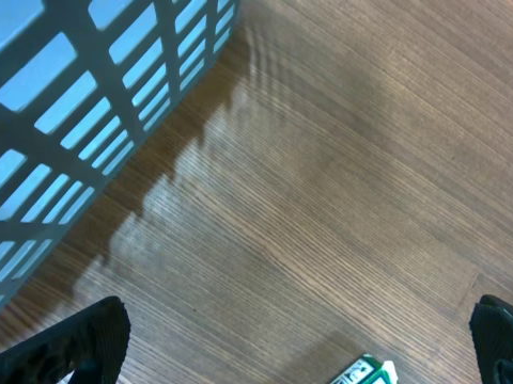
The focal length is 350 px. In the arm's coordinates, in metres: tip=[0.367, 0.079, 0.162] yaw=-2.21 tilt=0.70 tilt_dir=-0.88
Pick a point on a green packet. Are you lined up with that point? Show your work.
Green packet: at (371, 367)
Spot straight below the gripper: (254, 286)
Gap right in the picture: about 0.083 m
Gap up in the picture: about -0.054 m
Picture right, in the arm's axes = (cos(yaw), sin(yaw)) = (cos(-2.21), sin(-2.21)) = (-0.597, -0.803)
Picture up, in the arm's axes = (-sin(yaw), cos(yaw)) = (0.803, -0.597)
Move = gap right * picture right + gap up * picture up = 0.083 * (-0.597, -0.803) + (-0.054) * (0.803, -0.597) = (-0.093, -0.034) m
New position = tip + move = (0.367, 0.079) + (-0.093, -0.034) = (0.274, 0.045) m
Length of the move = sqrt((-0.093)^2 + (-0.034)^2) = 0.099 m
Lined up (within 0.02 m)? 0.099 >= 0.02, so no
